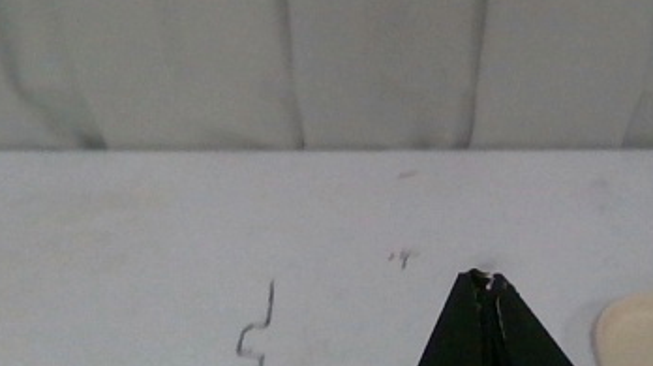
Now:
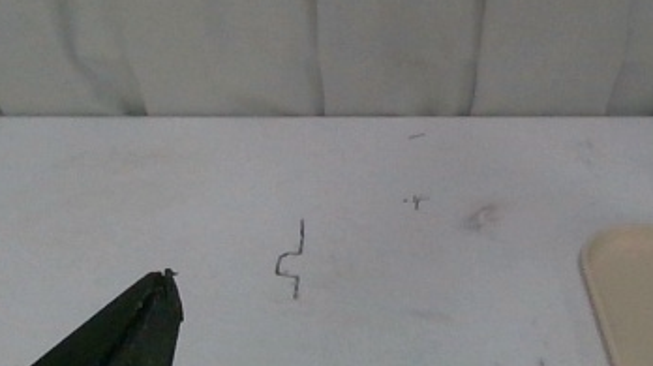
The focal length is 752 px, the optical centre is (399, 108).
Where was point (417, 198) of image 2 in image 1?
[405, 253]
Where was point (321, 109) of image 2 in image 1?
[301, 142]
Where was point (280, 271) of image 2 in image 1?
[242, 349]
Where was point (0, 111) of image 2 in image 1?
out of view
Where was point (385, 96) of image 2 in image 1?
[371, 129]
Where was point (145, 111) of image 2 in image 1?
[104, 145]
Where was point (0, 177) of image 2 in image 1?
out of view
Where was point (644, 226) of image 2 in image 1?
out of view
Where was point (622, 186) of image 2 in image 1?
[640, 238]
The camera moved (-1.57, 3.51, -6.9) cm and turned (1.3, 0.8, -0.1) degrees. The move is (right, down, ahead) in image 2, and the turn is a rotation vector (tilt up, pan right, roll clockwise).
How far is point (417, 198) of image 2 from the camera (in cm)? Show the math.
Match in image 1: (405, 253)
Lens distortion: small
Without the rotation = (405, 253) rotated by (-1.3, -0.8, 0.1) degrees = (394, 271)
Parallax in y = 271 - 198 = 73 px
Pixels from centre = 271 - 108 = 163 px
Depth = (focal length * move down - pixels from centre * move ahead) / parallax = (752 * 3.51 - 163 * (-6.9)) / 73 = (2639.52 - (-1124.7)) / 73 = 3764.22 / 73 = 51.6 cm
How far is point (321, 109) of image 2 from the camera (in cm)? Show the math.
Match in image 1: (301, 142)
Lens distortion: small
Without the rotation = (301, 142) rotated by (-1.3, -0.8, 0.1) degrees = (290, 159)
Parallax in y = 159 - 109 = 50 px
Pixels from centre = 159 - 108 = 51 px
Depth = (focal length * move down - pixels from centre * move ahead) / parallax = (752 * 3.51 - 51 * (-6.9)) / 50 = (2639.52 - (-351.9)) / 50 = 2991.42 / 50 = 59.8 cm
